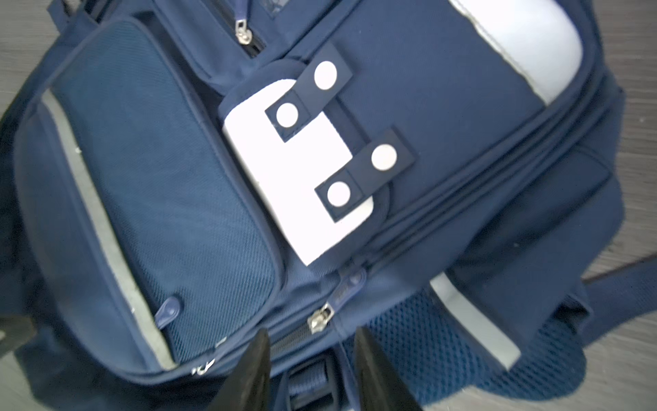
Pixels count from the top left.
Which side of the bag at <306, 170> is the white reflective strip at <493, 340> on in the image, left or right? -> Right
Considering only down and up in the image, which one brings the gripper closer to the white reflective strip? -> Down
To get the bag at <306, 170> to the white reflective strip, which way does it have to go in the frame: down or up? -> Down
